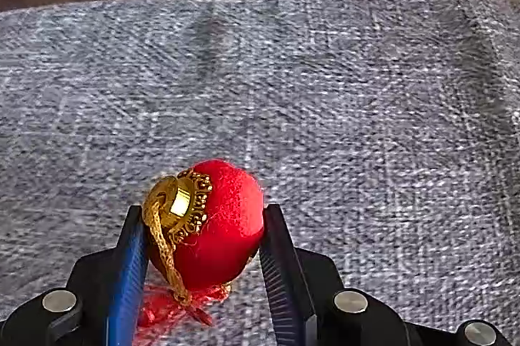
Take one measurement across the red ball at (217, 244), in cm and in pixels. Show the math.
True size ~ 3.3 cm
Endpoints: (207, 288), (236, 166)
Size in the image = sqrt((236 - 207)**2 + (288 - 166)**2) = 125 px
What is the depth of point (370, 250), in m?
0.138
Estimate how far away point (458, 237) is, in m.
0.134
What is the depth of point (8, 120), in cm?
19.3
